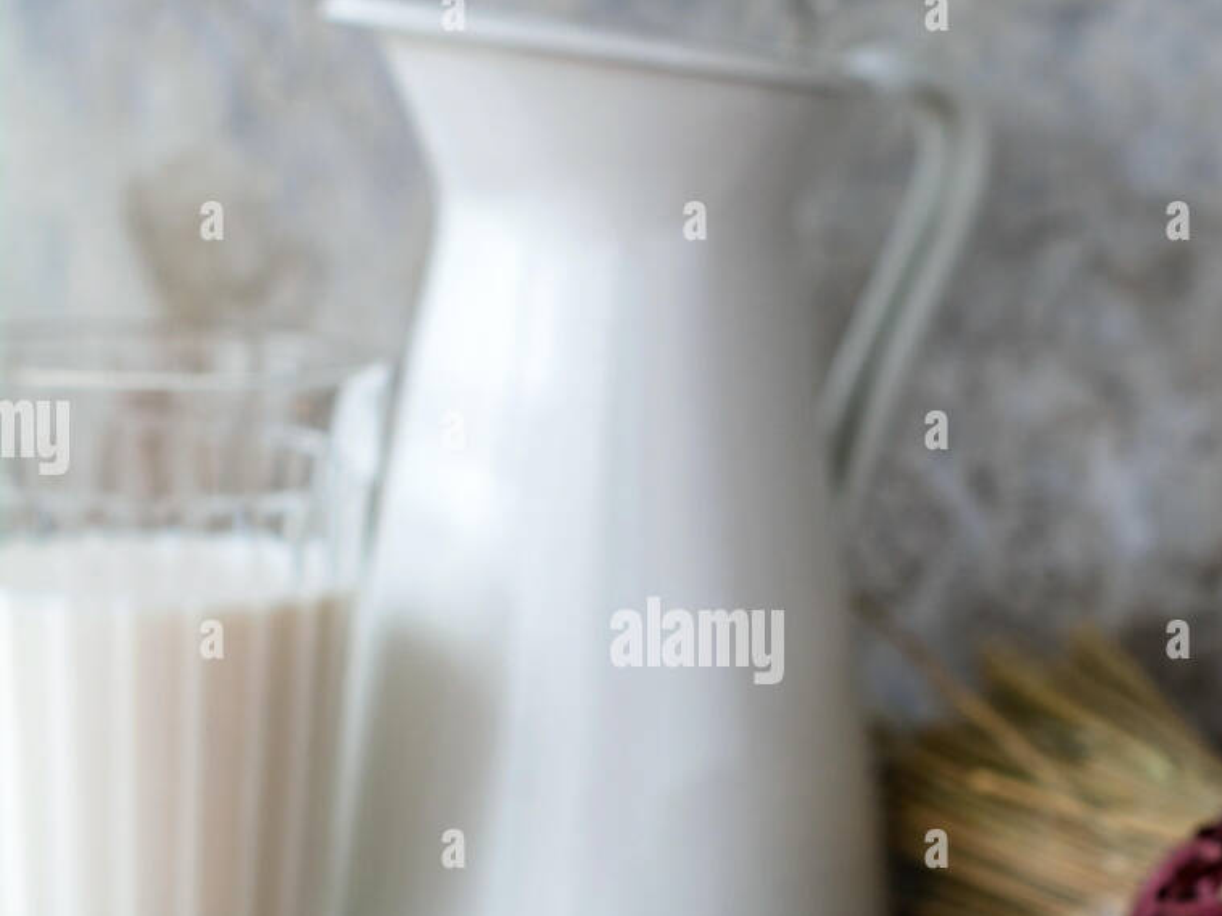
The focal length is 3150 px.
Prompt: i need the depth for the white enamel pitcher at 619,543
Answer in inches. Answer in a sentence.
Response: The z-distance from the camera to the white enamel pitcher at 619,543 is 22.4 in.

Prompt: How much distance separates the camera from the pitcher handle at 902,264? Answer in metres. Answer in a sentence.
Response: The range from the camera to the pitcher handle at 902,264 is 0.612 m.

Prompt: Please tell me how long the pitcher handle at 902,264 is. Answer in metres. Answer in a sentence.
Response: Based on the photo, the length of the pitcher handle at 902,264 is estimated at 0.084 m.

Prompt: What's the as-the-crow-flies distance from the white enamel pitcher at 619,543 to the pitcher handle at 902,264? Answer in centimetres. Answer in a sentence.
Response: The distance separating the white enamel pitcher at 619,543 and the pitcher handle at 902,264 is roughly 8.9 cm.

